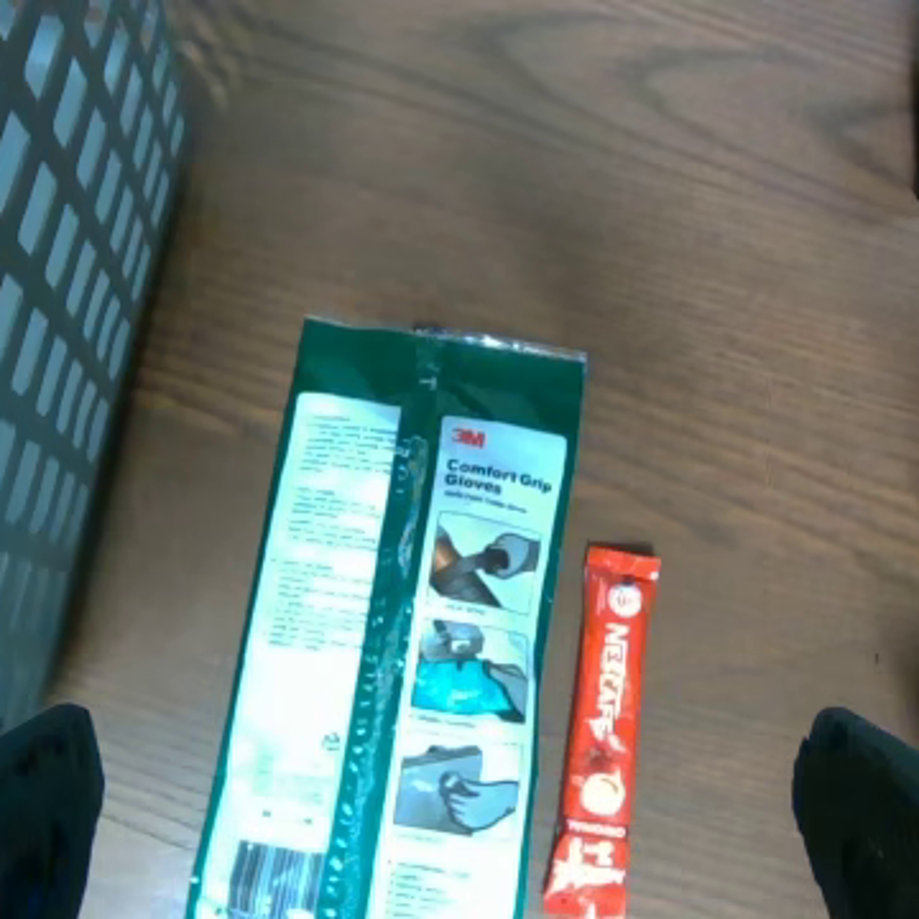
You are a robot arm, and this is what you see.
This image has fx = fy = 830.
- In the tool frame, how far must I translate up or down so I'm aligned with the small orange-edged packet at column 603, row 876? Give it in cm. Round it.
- 24 cm down
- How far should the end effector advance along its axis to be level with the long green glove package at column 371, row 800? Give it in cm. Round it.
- 17 cm
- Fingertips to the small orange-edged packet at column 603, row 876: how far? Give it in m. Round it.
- 0.29 m
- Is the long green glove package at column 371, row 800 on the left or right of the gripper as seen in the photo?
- left
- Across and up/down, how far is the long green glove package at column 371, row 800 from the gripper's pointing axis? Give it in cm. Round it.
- 3 cm left, 20 cm down
